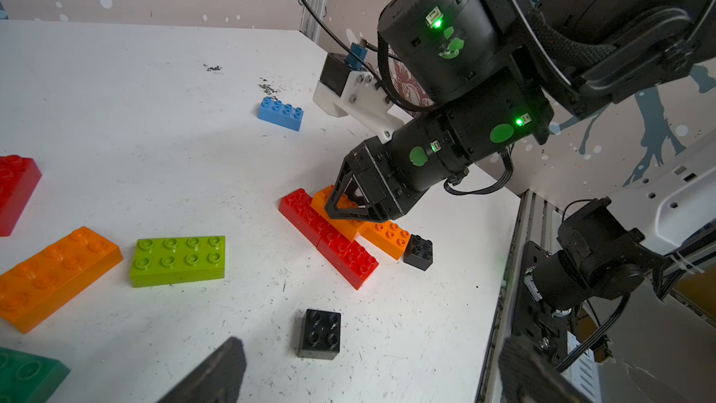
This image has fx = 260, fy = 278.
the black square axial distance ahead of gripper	20 centimetres.
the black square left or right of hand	Right.
